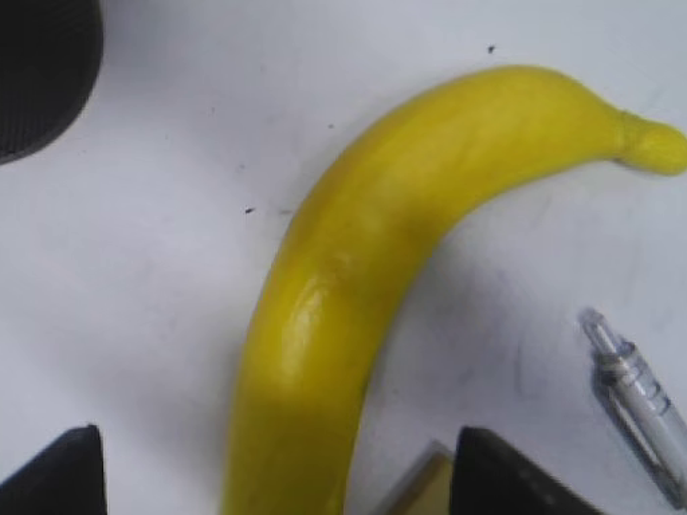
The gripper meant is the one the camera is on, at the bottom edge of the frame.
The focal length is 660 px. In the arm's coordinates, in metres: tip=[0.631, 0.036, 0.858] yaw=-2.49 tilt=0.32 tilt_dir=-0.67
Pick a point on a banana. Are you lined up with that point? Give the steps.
Banana: pixel (348, 323)
Where the gripper would land: (287, 424)
Gap right in the picture ≈ 0.015 m
Gap up in the picture ≈ 0.026 m
Picture right, in the arm's axes = (cos(yaw), sin(yaw)) = (cos(-2.49), sin(-2.49)) = (-0.795, -0.606)
Picture up, in the arm's axes = (-sin(yaw), cos(yaw)) = (0.606, -0.795)
Move = gap right × picture right + gap up × picture up = 0.015 × (-0.795, -0.606) + 0.026 × (0.606, -0.795) = (0.004, -0.030) m
New position = tip + move = (0.631, 0.036) + (0.004, -0.030) = (0.635, 0.006) m
Length of the move = √(0.004² + (-0.030)²) = 0.030 m
Lined up (within 0.02 m)? 0.030 ≥ 0.02, so no
